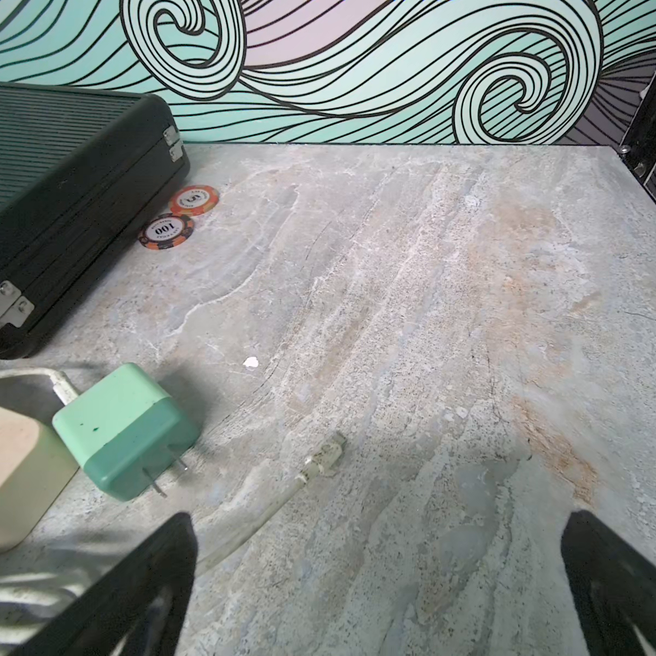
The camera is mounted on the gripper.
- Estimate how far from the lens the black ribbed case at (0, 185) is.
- approx. 21 centimetres
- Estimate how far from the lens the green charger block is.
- approx. 17 centimetres
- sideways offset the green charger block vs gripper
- 11 centimetres left
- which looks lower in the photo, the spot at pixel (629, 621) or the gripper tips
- the spot at pixel (629, 621)
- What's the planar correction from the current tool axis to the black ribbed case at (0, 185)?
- 22 centimetres left, then 6 centimetres up
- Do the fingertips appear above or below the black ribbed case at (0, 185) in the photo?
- below
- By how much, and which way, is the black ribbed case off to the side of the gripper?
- 22 centimetres left
